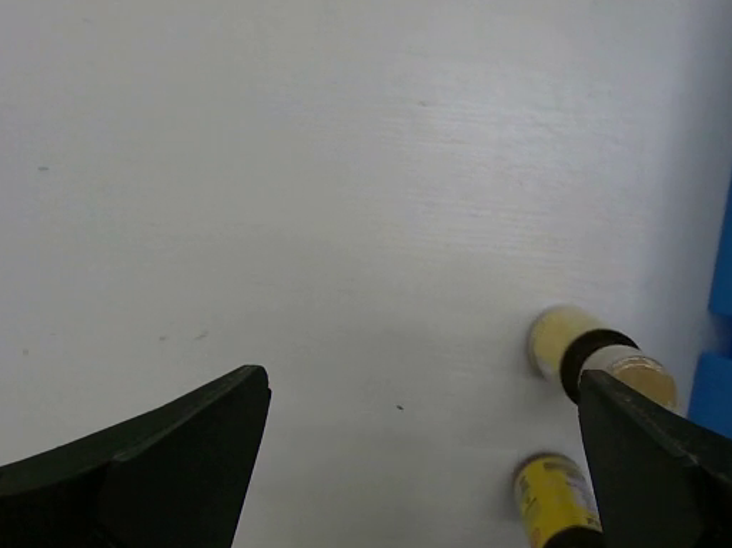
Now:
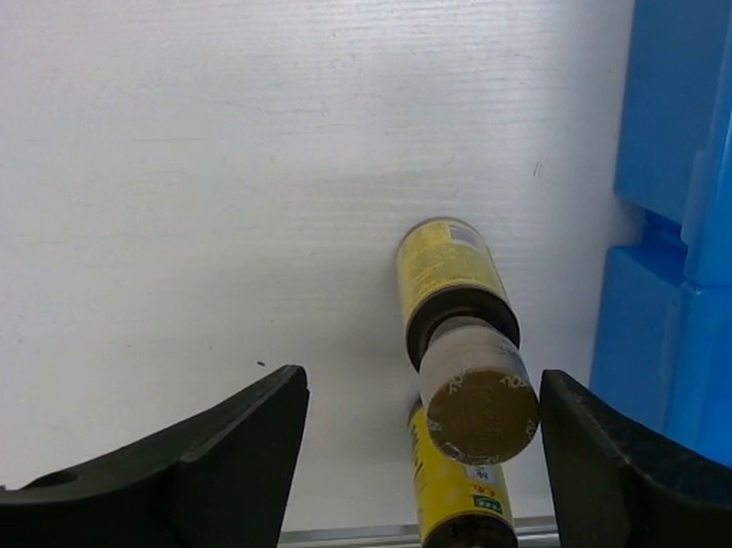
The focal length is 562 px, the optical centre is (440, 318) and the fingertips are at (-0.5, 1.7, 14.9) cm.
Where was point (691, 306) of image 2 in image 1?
out of view
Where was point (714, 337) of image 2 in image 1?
out of view
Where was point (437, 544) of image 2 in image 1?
out of view
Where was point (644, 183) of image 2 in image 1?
out of view
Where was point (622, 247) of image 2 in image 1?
[713, 353]
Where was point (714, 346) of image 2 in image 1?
out of view
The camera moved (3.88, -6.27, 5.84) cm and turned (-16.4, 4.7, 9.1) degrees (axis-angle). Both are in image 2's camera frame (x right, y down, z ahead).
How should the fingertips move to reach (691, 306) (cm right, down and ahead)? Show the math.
Same point in image 1: out of view, so can't triangulate
Depth ≈ 17.4 cm
Right of the camera = (x - centre x) × depth / focal length = (691 - 440) × 17.4 / 562 = 7.8 cm
Down from the camera = (y - centre y) × depth / focal length = (306 - 318) × 17.4 / 562 = -0.4 cm
Offset = (right, down, depth) - fingertips = (7.8, -0.4, 17.4) - (-0.5, 1.7, 14.9) = (8.3, -2.1, 2.5) cm
Would the fingertips close on that exact spot? no
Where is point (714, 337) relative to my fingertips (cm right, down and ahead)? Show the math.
Same point in image 1: out of view, so can't triangulate
Depth ≈ 17.7 cm
Right of the camera = (x - centre x) × depth / focal length = (714 - 440) × 17.7 / 562 = 8.6 cm
Down from the camera = (y - centre y) × depth / focal length = (337 - 318) × 17.7 / 562 = 0.6 cm
Offset = (right, down, depth) - fingertips = (8.6, 0.6, 17.7) - (-0.5, 1.7, 14.9) = (9.1, -1.1, 2.8) cm
Would the fingertips close on that exact spot? no
